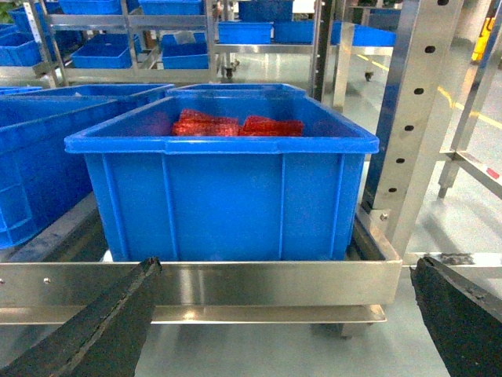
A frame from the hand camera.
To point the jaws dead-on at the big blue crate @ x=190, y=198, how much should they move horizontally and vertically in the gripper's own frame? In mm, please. Left 89 mm, then down 118 mm.
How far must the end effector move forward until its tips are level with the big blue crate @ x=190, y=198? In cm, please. 24.0 cm.
